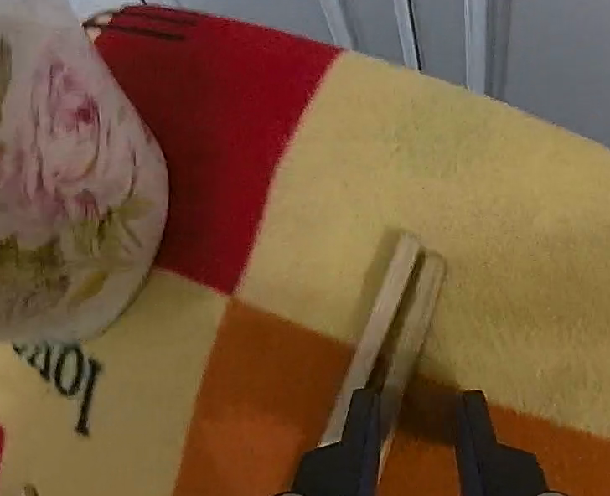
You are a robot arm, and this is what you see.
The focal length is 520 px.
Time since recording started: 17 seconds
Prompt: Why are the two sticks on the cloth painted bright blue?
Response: They aren't blue; they are a pale, light wood colour.

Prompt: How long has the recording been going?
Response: 17 seconds

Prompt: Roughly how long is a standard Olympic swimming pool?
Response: An Olympic swimming pool is 50 metres long.

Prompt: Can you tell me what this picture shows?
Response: It shows a pair of light wooden sticks on a red, yellow and orange patchwork-patterned cloth, with a pale flower-patterned object at the left and dark gripper fingers at the bottom.

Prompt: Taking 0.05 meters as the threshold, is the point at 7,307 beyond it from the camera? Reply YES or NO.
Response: YES

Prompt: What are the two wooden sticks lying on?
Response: They are lying on a fleecy cloth with red, yellow and orange patches.

